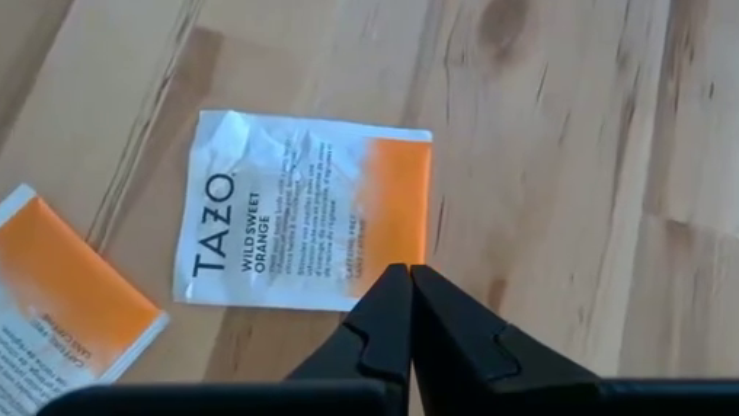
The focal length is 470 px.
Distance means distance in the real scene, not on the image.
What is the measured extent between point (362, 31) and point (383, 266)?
0.09m

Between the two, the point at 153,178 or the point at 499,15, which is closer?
the point at 153,178

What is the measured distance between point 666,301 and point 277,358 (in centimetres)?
13.5

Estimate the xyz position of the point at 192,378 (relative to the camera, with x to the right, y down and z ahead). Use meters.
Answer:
(-0.055, 0.053, 0.147)

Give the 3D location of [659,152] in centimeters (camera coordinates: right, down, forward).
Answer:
(10.9, -2.1, 17.6)

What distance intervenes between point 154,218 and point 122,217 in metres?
0.01

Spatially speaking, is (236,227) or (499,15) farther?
(499,15)

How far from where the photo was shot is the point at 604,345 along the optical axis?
6.29 inches

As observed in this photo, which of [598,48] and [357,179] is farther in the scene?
[598,48]

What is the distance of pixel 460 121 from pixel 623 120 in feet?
0.21

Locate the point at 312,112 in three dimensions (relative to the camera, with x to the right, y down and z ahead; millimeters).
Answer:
(-20, -34, 168)

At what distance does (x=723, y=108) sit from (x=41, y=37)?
0.26 meters

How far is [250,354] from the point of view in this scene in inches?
5.89

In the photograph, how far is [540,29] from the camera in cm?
18.2

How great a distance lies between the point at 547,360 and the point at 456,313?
18 millimetres

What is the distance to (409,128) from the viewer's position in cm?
17.0

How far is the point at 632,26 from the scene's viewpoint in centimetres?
18.6

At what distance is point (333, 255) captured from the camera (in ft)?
0.51

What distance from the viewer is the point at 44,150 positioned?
15.7cm

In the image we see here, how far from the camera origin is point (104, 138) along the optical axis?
0.16 meters

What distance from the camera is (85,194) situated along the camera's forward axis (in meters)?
0.15
